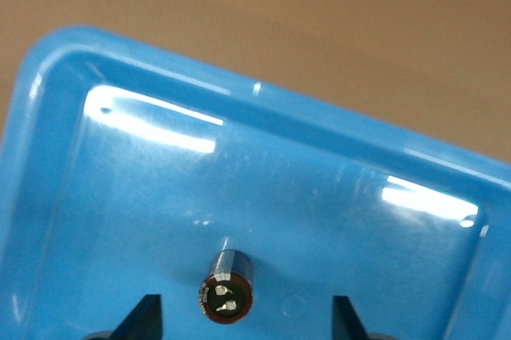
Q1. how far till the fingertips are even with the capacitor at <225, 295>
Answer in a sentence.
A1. Projected onto the approach axis, the distance from the fingertips to the capacitor at <225, 295> comes to 0.017 meters.

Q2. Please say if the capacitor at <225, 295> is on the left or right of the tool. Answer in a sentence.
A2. In the photo, the capacitor at <225, 295> is found to the left of the gripper.

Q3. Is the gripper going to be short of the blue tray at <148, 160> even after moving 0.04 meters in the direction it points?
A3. Yes.

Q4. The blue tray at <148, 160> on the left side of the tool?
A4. Yes.

